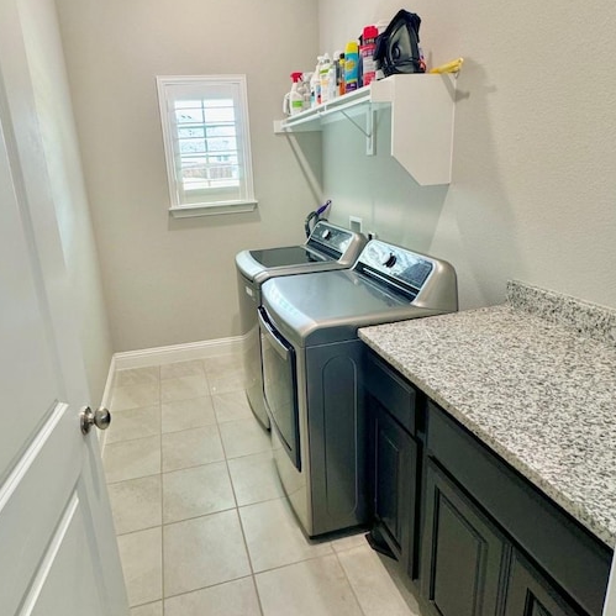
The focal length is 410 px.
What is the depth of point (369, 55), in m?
1.795
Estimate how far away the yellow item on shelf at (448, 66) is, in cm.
158.3
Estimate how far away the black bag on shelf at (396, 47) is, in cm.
168.3
